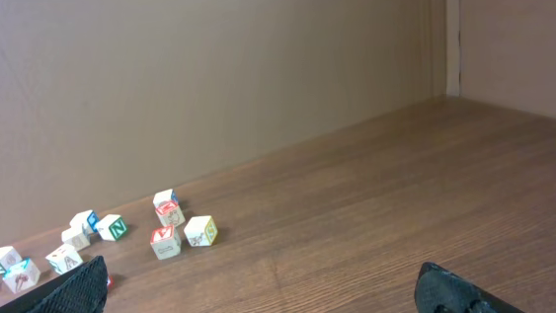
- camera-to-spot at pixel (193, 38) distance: 53.8 centimetres
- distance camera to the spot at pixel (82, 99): 52.5 centimetres
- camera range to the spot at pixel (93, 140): 55.4 centimetres
